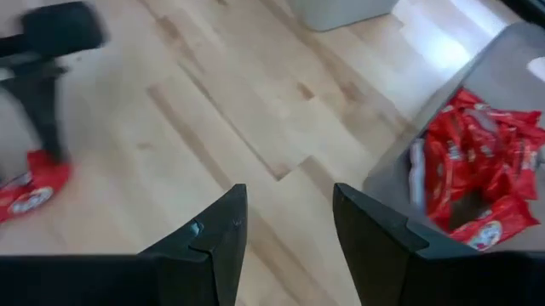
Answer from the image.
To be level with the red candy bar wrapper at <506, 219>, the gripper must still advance 101 mm.
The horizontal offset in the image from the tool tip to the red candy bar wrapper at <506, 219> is 187 mm to the right.
